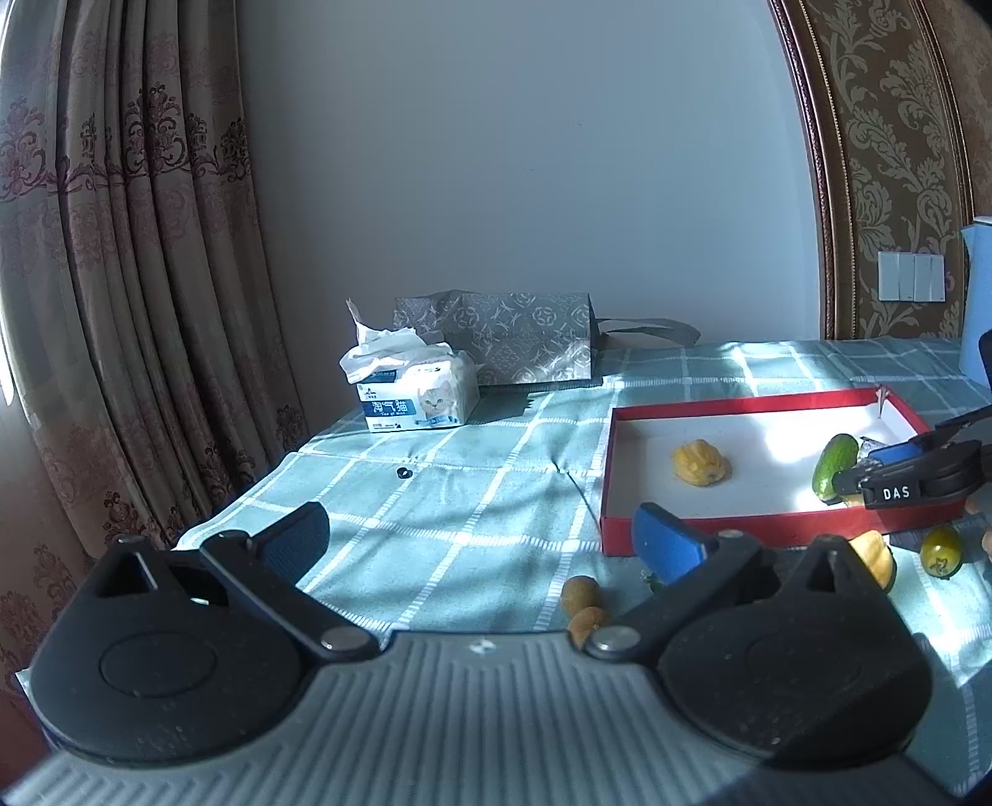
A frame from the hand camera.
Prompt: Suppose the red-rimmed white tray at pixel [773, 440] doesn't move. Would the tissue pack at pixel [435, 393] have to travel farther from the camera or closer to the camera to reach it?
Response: closer

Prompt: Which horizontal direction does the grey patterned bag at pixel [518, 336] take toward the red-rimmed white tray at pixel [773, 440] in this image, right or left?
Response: right

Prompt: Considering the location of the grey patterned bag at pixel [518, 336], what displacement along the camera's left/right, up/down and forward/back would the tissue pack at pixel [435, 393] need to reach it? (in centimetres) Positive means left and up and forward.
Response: [-10.4, 7.6, 8.1]

